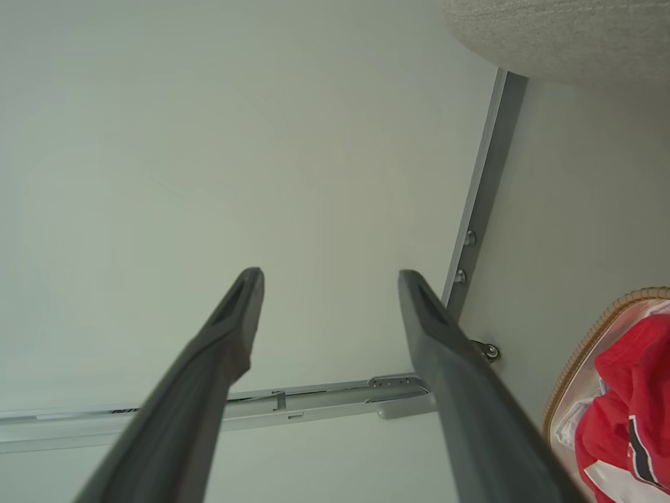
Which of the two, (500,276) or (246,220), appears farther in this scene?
(500,276)

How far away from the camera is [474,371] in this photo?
0.07 m

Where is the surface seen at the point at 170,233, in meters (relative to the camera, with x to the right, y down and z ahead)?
(-0.309, -0.033, 0.629)

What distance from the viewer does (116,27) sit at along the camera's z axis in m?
0.47

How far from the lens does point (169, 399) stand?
0.07 metres

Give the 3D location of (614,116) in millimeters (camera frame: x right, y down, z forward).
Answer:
(387, -187, 477)

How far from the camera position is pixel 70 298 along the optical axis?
649mm

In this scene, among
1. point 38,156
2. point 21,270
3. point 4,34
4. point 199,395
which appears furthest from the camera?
point 21,270

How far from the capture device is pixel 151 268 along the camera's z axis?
0.65 m

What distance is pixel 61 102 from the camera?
493 millimetres

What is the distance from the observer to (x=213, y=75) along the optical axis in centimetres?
52.4

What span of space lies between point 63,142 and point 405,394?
90.3 centimetres

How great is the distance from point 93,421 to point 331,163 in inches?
30.85

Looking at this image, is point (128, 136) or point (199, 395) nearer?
point (199, 395)

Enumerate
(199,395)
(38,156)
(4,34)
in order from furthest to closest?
1. (38,156)
2. (4,34)
3. (199,395)

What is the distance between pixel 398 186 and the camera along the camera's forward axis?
67.1 centimetres

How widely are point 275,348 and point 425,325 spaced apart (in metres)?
0.78

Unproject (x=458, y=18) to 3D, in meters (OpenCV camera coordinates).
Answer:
(0.102, -0.193, 0.282)

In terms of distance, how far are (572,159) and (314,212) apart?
43.8 cm

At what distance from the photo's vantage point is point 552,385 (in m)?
0.61

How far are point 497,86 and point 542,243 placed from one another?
0.943ft

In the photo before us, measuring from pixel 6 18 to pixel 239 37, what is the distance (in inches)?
12.78

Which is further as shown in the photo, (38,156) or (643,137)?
(38,156)
